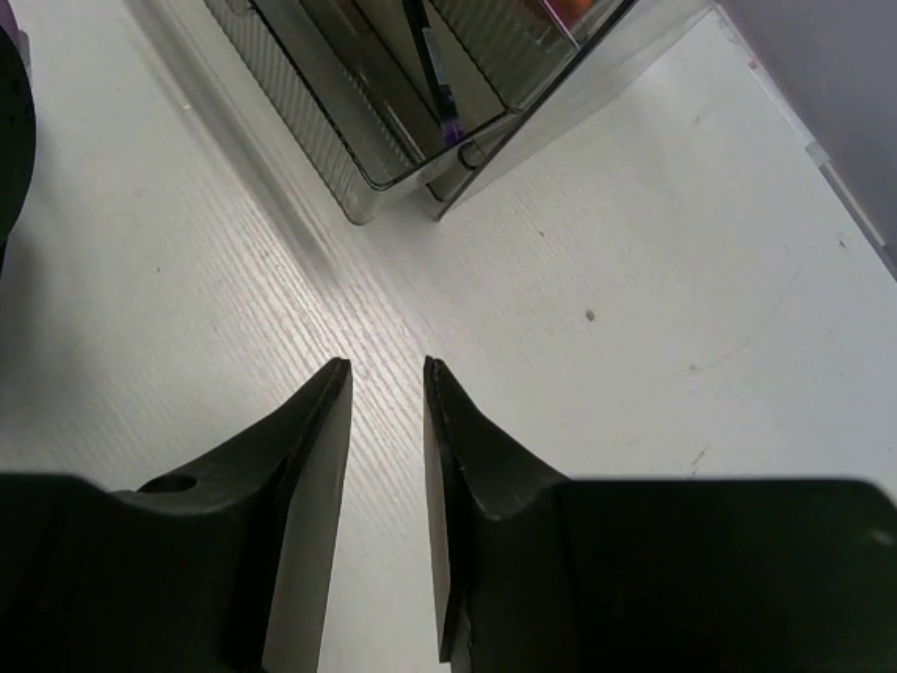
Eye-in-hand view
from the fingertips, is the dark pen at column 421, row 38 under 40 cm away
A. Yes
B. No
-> A
